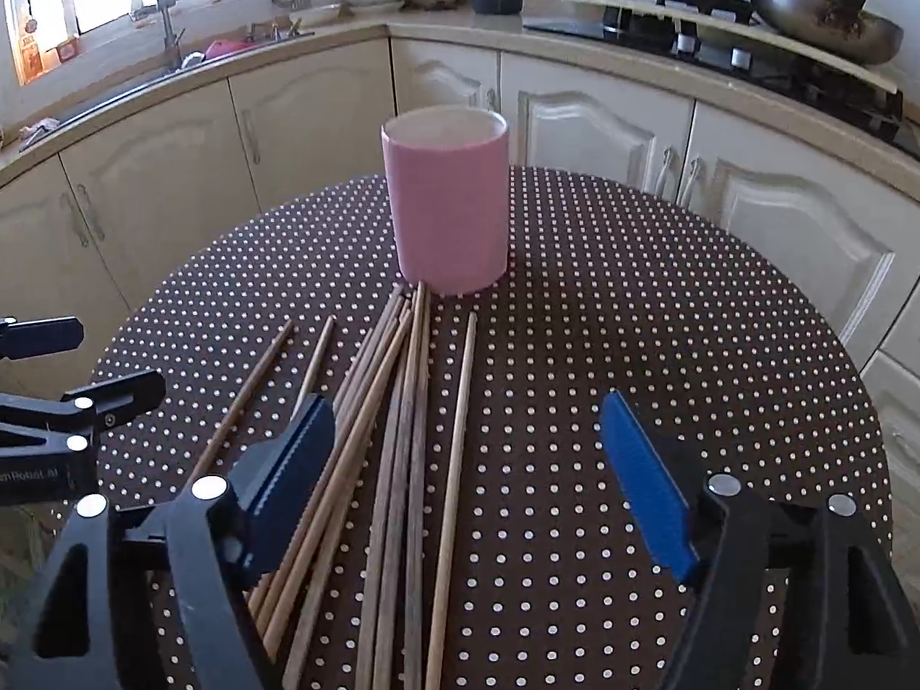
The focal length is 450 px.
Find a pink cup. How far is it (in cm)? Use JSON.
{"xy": [446, 157], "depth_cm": 26.0}
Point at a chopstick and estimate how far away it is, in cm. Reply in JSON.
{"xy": [450, 483], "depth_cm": 19.6}
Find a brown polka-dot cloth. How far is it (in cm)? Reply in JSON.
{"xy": [618, 290], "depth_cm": 30.8}
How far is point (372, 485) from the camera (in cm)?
20.1
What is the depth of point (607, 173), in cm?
74.5
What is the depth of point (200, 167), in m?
0.869
